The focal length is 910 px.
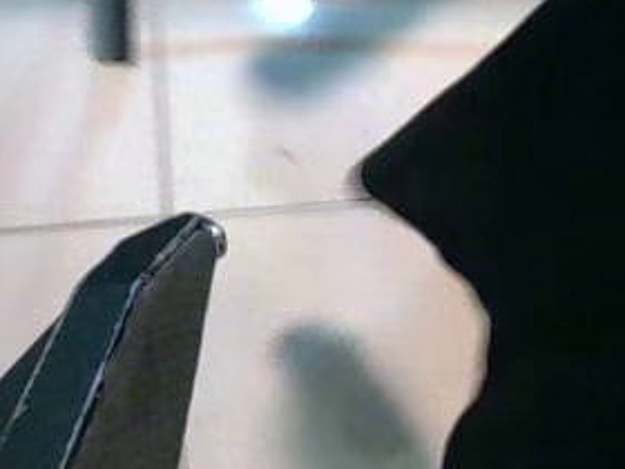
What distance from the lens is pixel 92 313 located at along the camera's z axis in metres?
0.09

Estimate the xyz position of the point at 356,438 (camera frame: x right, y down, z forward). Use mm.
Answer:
(42, 187, 882)

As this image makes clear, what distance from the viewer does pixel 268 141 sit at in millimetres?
1015

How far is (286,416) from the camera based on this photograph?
0.89 m

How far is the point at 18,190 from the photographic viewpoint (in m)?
0.96

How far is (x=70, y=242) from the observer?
936 millimetres

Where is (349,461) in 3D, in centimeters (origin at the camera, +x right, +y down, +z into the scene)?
(3.6, 20.5, 87.4)

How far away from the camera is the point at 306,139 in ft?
3.35

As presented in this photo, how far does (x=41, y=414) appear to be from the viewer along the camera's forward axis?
0.08 m

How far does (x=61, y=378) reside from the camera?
0.08m

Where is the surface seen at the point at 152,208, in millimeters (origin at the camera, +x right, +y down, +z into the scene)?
(-160, -30, 962)

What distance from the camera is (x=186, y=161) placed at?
995 mm
